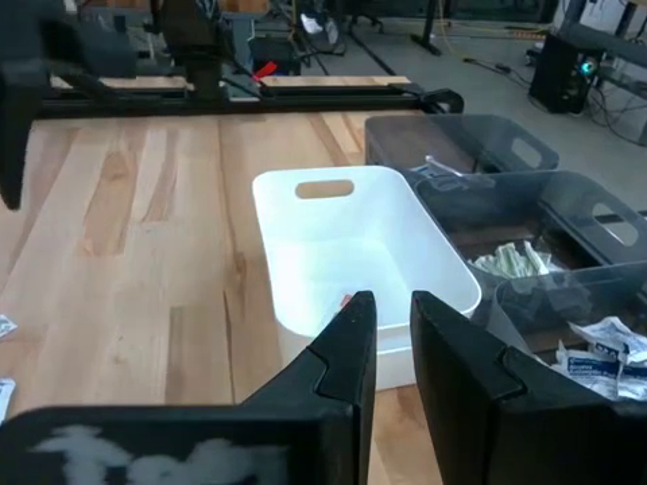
Seen from the camera, the point at column 640, row 113 lies further off than the point at column 42, row 342 by about 277 centimetres.
Seen from the camera, the point at column 484, row 39 lies further off than the point at column 421, row 458 by about 451 centimetres.
Seen from the camera, the point at column 99, row 116 lies further off than the point at column 258, row 201 by about 29 centimetres.
The distance between the lens and the point at column 514, row 311 is 31 centimetres.
